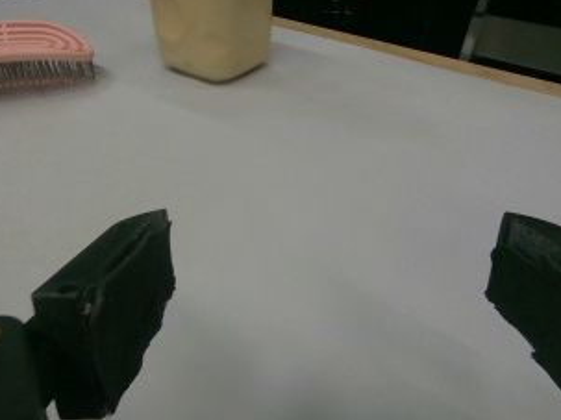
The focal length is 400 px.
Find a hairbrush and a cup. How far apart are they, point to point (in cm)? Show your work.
Hairbrush: pixel (0, 54), depth: about 29.0 cm
Cup: pixel (213, 34), depth: about 31.6 cm
Difference in the image plane: about 15.2 cm
Depth difference = 31.6 - 29.0 = 2.6 cm
Total distance = sqrt(difference in the image plane^2 + depth difference^2) = sqrt(15.2^2 + 2.6^2) = 15.4 cm
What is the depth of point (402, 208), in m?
0.23
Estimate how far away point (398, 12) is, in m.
1.65
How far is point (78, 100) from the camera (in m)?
0.31
